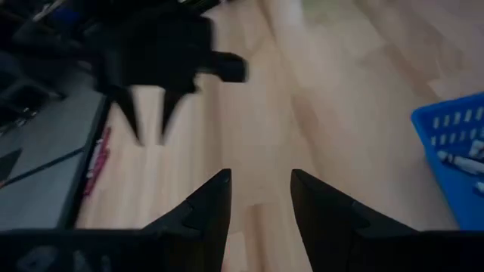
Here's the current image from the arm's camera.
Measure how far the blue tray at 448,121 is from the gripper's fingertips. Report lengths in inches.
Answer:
7.1 inches.
